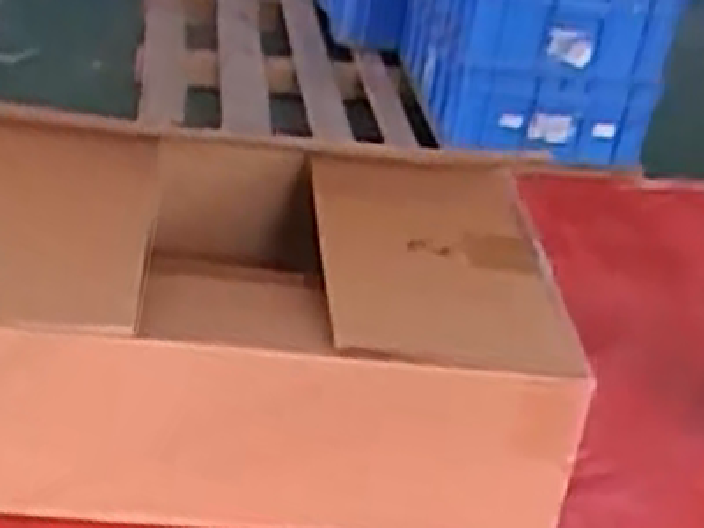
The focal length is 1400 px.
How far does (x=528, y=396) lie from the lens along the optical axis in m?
0.664

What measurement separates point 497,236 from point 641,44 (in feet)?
6.495

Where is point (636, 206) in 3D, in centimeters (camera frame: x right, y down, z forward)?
(22.3, -4.5, 111.1)

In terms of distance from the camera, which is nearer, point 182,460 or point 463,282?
point 182,460

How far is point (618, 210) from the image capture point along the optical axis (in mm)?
1110

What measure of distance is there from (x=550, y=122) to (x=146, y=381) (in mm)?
2263

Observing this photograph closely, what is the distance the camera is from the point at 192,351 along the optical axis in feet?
2.092

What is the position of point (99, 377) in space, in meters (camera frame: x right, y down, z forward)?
(-0.117, 0.052, 0.644)

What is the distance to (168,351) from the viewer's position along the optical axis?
0.638 m

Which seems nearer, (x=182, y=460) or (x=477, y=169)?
(x=182, y=460)

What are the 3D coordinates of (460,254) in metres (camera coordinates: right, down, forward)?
(0.057, -0.005, 0.748)

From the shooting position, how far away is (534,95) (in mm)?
2767

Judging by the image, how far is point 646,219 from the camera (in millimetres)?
1089

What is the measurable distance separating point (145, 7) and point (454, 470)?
2306mm

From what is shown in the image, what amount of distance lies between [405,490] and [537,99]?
216.2 cm

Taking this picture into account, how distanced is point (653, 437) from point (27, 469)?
35.7cm

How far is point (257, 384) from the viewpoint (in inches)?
25.52

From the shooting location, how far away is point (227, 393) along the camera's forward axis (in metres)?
0.648

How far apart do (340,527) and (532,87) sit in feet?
6.974

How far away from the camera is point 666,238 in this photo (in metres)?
1.077
